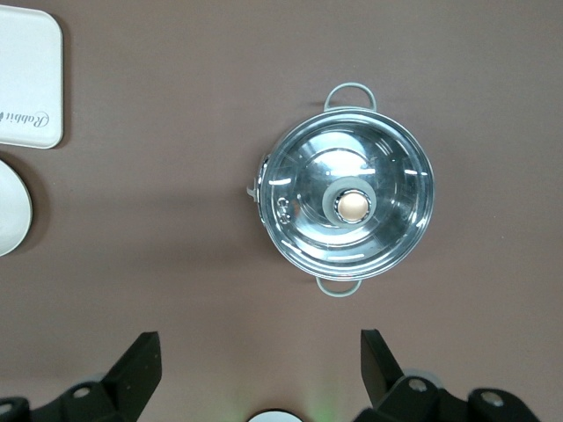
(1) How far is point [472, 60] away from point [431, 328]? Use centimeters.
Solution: About 48.4 cm
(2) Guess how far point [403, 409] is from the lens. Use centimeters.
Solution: About 9.2 cm
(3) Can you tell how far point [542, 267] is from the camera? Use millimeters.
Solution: About 621 mm
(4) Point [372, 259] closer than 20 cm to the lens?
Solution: No
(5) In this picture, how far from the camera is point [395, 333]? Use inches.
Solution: About 25.8 in
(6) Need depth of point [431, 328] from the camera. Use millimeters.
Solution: About 652 mm
